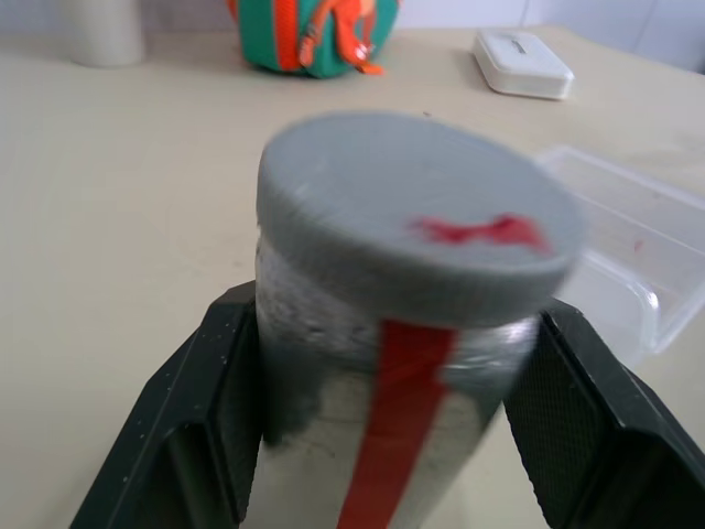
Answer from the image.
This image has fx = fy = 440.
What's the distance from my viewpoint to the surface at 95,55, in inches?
Approximately 16.9 inches.
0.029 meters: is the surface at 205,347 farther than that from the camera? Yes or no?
Yes
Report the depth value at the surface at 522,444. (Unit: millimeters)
That's 77 millimeters.
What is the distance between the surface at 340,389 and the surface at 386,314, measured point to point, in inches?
Roughly 0.6 inches in a straight line.
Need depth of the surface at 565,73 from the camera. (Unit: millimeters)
464 millimeters from the camera.
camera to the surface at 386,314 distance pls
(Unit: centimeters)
The camera is 5.4 centimeters from the surface at 386,314.
